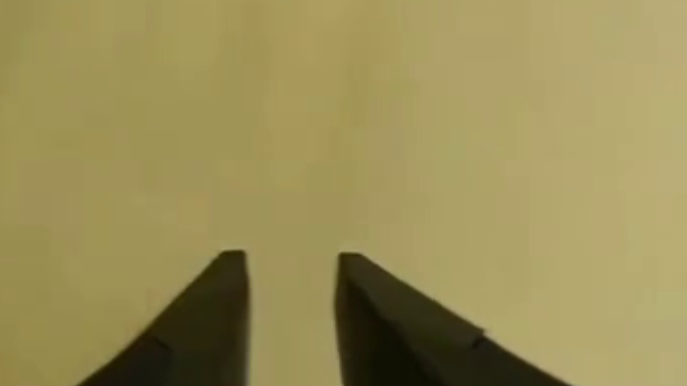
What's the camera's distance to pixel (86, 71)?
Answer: approx. 12.9 cm
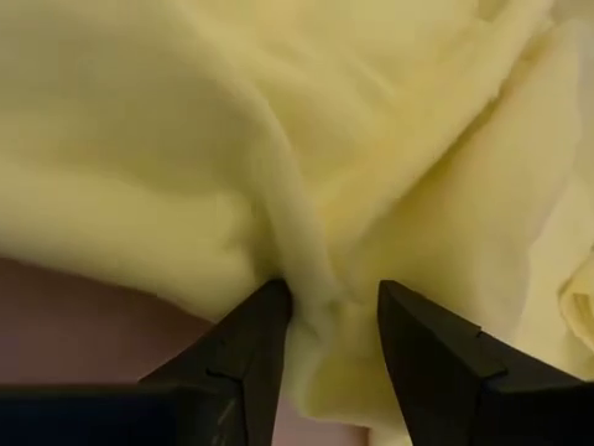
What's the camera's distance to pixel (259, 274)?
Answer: approx. 10.2 cm
